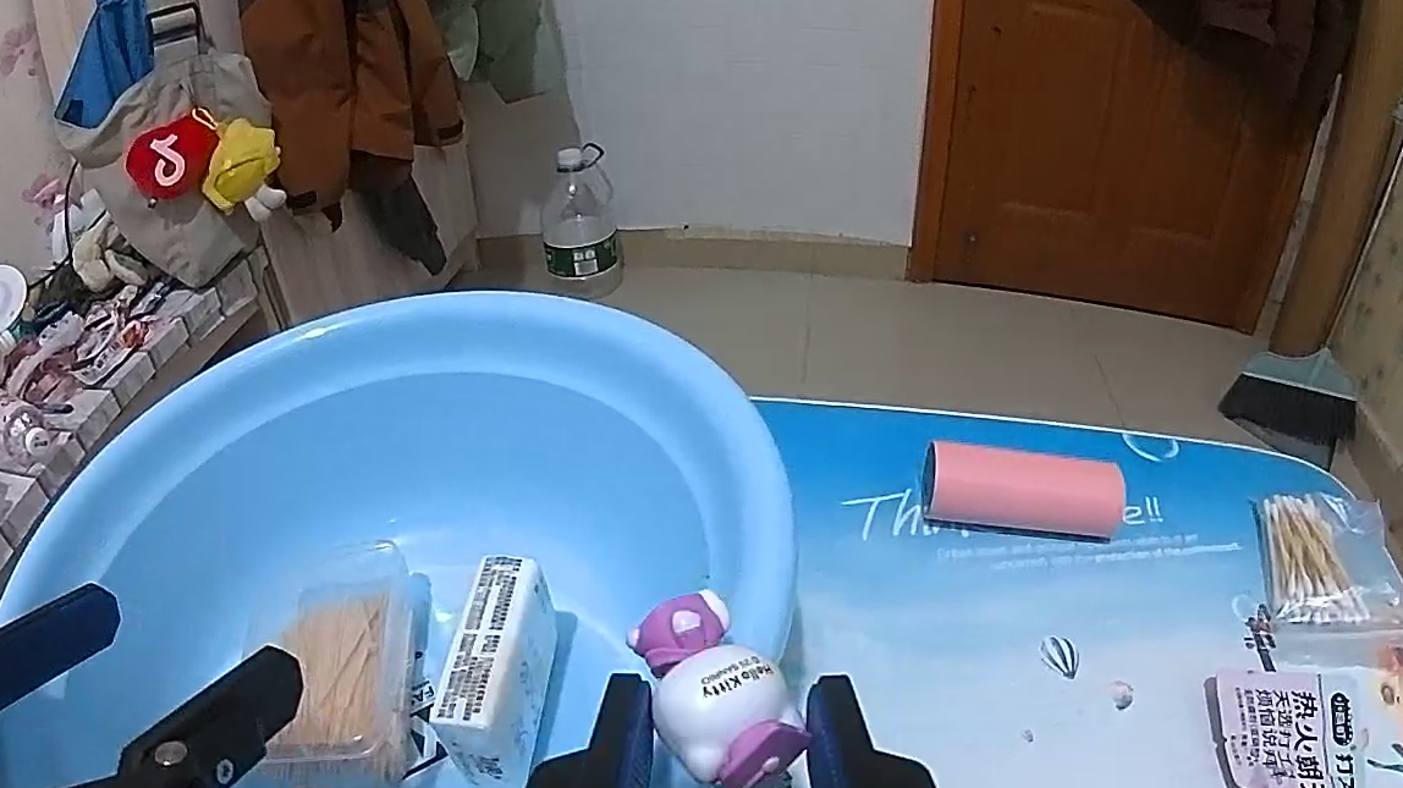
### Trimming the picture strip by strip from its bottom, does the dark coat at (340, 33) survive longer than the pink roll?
yes

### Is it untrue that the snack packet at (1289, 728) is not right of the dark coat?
yes

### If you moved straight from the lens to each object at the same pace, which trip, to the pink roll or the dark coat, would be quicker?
the pink roll

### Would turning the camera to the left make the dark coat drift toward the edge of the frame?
no

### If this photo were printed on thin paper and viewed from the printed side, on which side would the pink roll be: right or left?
right

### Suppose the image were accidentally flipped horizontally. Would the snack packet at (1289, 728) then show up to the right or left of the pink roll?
left

